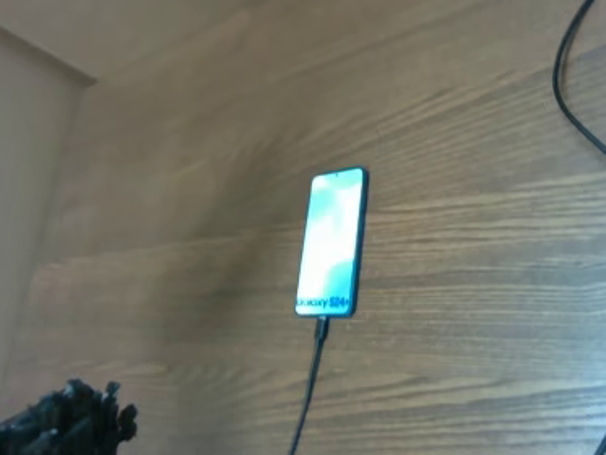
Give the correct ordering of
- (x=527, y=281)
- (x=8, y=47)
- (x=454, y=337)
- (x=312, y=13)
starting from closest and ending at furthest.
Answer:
(x=527, y=281)
(x=454, y=337)
(x=312, y=13)
(x=8, y=47)

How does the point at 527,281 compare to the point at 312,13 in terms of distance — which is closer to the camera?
the point at 527,281

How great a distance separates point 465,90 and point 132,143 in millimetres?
623

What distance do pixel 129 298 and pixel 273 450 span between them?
36.4cm

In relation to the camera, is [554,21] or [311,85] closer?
[554,21]

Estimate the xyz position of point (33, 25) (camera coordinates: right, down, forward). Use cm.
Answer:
(-47.2, -35.8, 99.0)

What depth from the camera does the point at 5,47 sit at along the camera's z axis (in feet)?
3.504

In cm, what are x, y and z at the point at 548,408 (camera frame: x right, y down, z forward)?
(18.4, 13.7, 37.8)

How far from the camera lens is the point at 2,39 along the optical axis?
1.068 meters

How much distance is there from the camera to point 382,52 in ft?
1.989

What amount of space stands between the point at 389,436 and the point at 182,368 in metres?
0.310

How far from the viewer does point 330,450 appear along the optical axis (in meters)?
0.497

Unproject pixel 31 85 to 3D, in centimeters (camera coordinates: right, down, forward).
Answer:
(-52.5, -27.9, 109.7)

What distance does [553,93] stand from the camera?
0.447 metres

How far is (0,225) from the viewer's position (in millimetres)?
1028

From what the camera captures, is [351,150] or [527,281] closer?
[527,281]

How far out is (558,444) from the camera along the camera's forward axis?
14.43 inches

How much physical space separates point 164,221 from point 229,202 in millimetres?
139

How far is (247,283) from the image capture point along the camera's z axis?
64.0cm

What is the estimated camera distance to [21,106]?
1.076 meters

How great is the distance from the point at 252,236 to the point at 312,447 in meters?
0.260

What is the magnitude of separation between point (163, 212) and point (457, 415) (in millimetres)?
539

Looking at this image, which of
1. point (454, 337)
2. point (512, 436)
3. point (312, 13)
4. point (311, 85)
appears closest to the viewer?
point (512, 436)
